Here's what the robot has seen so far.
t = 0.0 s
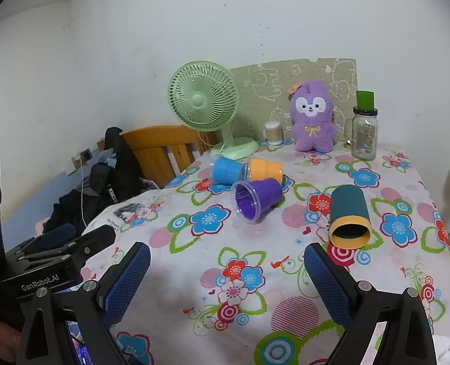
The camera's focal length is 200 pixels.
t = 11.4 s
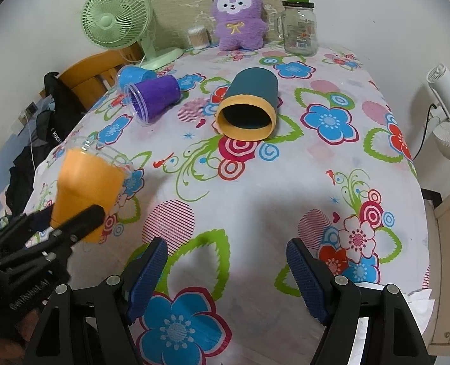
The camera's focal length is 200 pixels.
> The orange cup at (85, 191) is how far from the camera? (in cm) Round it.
about 13 centimetres
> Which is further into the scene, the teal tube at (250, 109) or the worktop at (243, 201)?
the teal tube
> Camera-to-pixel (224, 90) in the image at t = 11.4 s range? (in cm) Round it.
about 31 centimetres
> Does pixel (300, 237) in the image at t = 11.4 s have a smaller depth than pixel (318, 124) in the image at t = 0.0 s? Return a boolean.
true
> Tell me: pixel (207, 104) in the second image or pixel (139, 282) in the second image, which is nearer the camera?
pixel (139, 282) in the second image
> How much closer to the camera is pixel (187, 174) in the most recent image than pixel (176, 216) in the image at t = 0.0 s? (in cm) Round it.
21 centimetres
